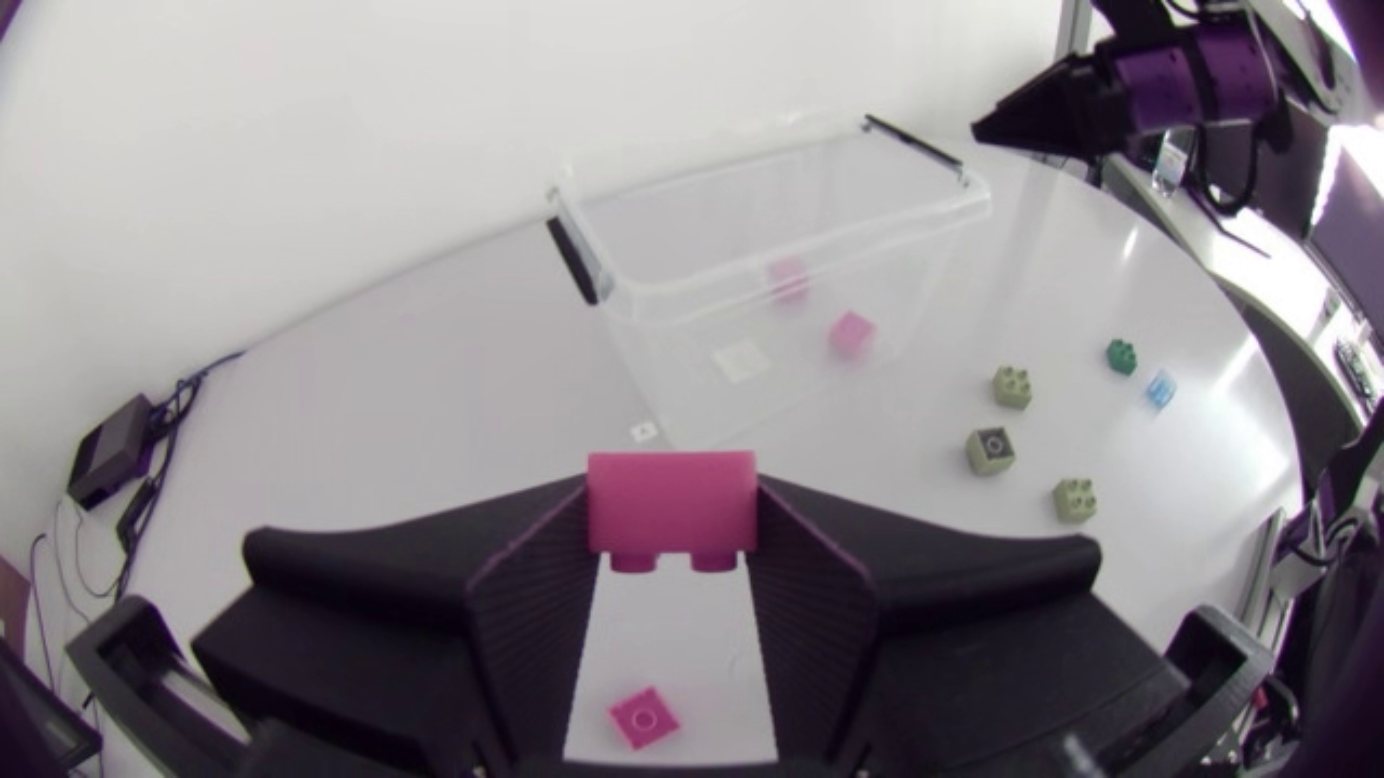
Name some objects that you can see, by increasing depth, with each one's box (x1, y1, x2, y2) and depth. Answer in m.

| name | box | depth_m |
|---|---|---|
| clear plastic storage box | [554, 123, 990, 447] | 0.229 |
| olive green toy brick | [1053, 480, 1096, 523] | 0.270 |
| olive green toy brick | [967, 428, 1016, 475] | 0.312 |
| olive green toy brick | [993, 365, 1032, 411] | 0.350 |

